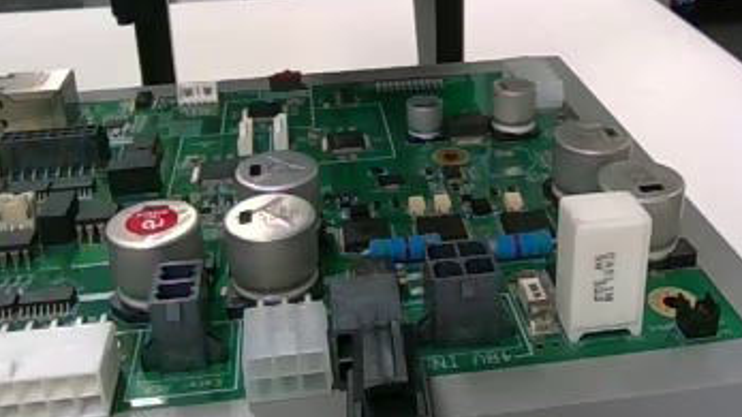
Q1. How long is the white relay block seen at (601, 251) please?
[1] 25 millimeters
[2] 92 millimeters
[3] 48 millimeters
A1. [1]

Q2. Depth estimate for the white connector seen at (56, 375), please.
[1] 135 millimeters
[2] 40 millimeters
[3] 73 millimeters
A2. [1]

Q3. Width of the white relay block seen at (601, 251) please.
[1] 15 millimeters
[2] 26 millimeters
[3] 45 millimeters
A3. [1]

